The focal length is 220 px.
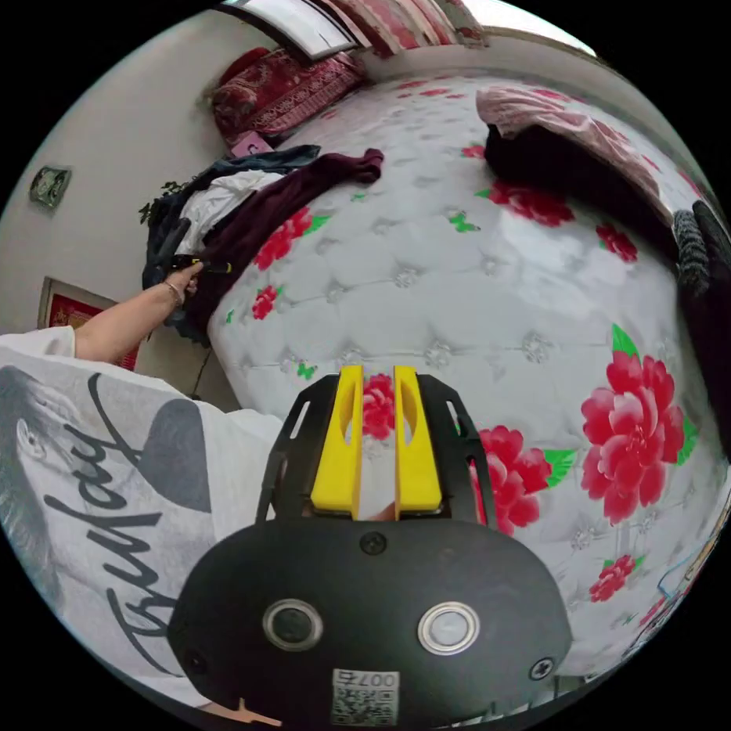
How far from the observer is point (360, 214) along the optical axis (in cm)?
38.0

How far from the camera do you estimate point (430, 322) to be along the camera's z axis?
27.4cm

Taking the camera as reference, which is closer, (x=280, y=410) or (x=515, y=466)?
(x=515, y=466)

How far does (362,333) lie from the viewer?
12.31 inches

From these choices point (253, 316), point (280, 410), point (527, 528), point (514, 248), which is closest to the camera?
point (527, 528)

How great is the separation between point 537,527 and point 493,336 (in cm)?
23.3

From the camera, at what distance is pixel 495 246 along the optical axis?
0.839 feet

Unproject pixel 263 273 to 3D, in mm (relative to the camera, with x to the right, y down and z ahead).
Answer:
(-245, -222, 471)

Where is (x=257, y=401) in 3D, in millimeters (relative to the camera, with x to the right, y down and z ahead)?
(-198, 66, 372)

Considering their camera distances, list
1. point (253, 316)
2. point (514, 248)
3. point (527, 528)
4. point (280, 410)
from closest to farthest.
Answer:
1. point (527, 528)
2. point (514, 248)
3. point (280, 410)
4. point (253, 316)

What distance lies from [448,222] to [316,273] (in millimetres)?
247

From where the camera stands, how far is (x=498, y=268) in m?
0.248

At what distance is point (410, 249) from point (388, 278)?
0.061 m

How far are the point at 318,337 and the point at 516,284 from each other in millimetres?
299

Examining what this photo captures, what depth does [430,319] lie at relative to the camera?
0.275 metres

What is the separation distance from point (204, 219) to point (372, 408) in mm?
727

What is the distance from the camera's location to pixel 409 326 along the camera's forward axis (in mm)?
285

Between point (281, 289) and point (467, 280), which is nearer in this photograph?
point (467, 280)

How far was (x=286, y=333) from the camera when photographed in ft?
1.247

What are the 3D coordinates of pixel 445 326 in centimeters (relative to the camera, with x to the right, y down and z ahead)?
(10.1, -4.9, 26.4)

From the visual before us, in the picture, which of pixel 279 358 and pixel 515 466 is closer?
pixel 515 466

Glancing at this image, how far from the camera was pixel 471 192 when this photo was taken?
0.289 m

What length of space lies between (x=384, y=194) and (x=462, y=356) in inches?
14.40
